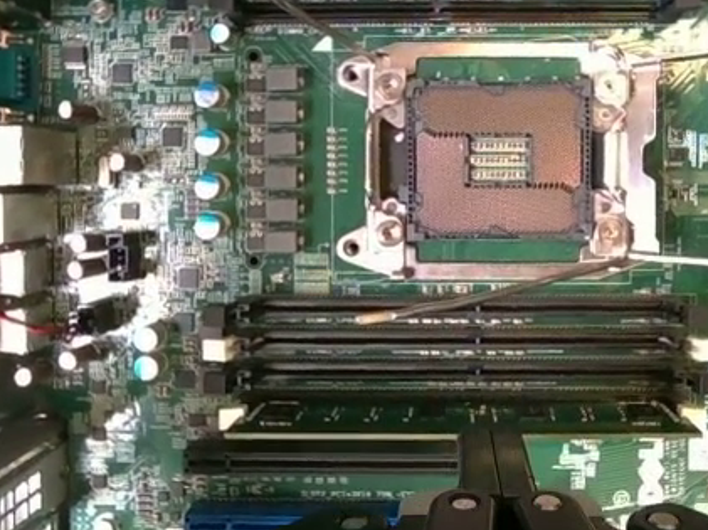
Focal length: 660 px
The open processor socket at (485, 159) — how wide is it in reality?
Options: 568 mm | 302 mm | 85 mm | 161 mm
Answer: 85 mm
